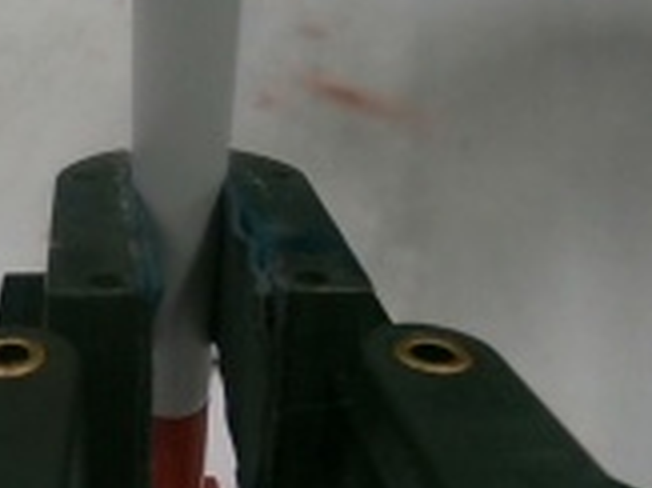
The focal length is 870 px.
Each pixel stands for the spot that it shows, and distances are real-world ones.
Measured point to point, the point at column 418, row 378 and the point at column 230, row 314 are 2.8 centimeters apart.
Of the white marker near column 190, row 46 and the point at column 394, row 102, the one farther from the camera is the point at column 394, row 102.
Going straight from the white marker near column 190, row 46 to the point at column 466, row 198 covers 14.7 centimeters.
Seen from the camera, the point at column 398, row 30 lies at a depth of 27.1 centimeters.
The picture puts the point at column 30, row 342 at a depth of 7.1 centimeters.
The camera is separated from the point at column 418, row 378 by 7.2 centimeters.
